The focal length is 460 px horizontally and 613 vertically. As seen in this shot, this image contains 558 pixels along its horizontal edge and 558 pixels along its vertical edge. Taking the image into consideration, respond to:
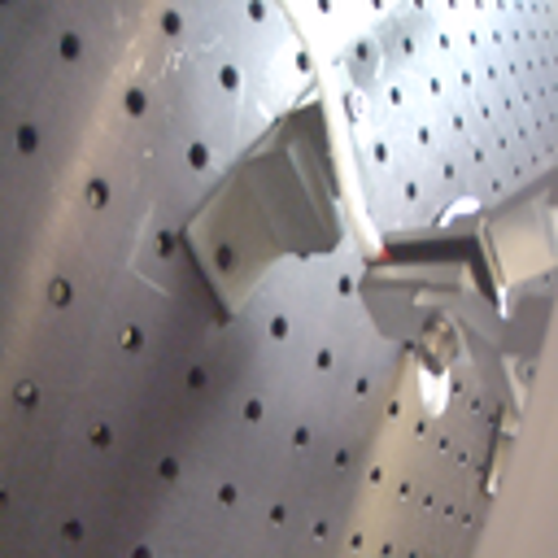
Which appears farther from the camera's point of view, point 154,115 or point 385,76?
point 385,76

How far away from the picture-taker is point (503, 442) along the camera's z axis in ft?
0.897

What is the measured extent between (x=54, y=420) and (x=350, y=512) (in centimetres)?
13.2

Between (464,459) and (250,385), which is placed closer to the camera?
(250,385)

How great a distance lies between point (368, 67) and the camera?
19.4 centimetres

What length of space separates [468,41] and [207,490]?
23.4 centimetres

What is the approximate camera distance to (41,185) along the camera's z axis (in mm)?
118

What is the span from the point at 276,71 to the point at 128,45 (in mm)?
57

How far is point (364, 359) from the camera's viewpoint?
7.74 inches

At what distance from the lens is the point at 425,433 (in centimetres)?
22.7

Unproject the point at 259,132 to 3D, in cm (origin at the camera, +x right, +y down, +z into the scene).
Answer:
(-0.9, -4.0, 16.1)

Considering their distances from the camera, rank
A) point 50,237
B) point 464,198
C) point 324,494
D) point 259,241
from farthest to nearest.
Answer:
1. point 464,198
2. point 324,494
3. point 259,241
4. point 50,237

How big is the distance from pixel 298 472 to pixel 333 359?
3.7 centimetres

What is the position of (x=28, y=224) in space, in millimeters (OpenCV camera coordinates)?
(-72, -12, 116)

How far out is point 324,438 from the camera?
0.185 metres

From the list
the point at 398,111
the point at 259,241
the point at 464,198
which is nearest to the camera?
the point at 259,241

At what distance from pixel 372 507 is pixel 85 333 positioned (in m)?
0.145

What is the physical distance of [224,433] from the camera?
156 millimetres

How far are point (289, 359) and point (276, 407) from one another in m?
0.014

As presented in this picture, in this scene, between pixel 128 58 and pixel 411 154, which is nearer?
pixel 128 58

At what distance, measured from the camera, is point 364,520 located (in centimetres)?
20.1

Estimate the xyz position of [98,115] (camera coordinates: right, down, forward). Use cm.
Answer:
(-5.6, -3.8, 12.7)

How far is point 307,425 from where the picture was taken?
179 mm
